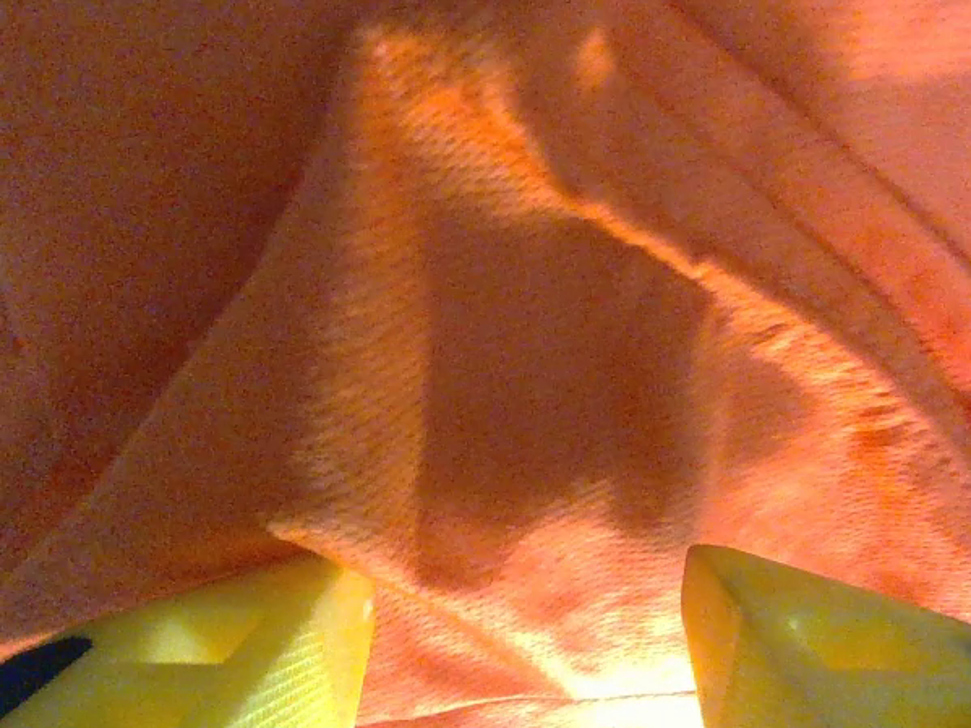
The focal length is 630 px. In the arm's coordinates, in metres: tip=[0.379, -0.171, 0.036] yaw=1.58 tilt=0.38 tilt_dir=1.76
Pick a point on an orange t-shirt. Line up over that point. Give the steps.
Orange t-shirt: at (519, 446)
Where the gripper would land: (527, 577)
Error right in the picture: about 0.001 m
Error up in the picture: about 0.018 m
Picture right, in the arm's axes = (cos(yaw), sin(yaw)) = (cos(1.58), sin(1.58)) = (-0.009, 1.000)
Picture up, in the arm's axes = (-sin(yaw), cos(yaw)) = (-1.000, -0.009)
Move = error right * picture right + error up * picture up = 0.001 * (-0.009, 1.000) + 0.018 * (-1.000, -0.009) = (-0.018, 0.001) m
Goal = tip + move = (0.379, -0.171) + (-0.018, 0.001) = (0.361, -0.170) m
Distance to move = sqrt((-0.018)^2 + 0.001^2) = 0.018 m
Lined up before the move (within 0.02 m)? 0.018 < 0.02, so yes
